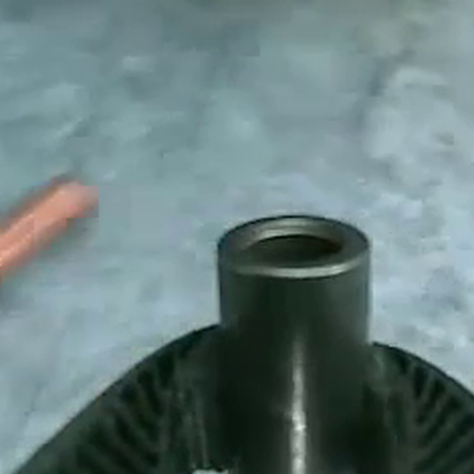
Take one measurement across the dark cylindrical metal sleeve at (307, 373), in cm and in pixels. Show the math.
Actual size ≈ 1.8 cm
Edge pixels: (218, 373), (368, 373)
Size in pixels = 368 - 218 = 150 px
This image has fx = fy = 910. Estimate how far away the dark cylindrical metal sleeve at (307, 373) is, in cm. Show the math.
Distance = focal length × actual size / size in pixels = 910 × 1.8 / 150 = 10.9 cm
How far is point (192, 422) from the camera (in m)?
0.110
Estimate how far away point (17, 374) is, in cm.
17.9
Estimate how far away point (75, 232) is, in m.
0.180
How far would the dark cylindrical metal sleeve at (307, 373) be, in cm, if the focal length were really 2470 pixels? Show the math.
Distance = focal length × actual size / size in pixels = 2470 × 1.8 / 150 = 29.6 cm
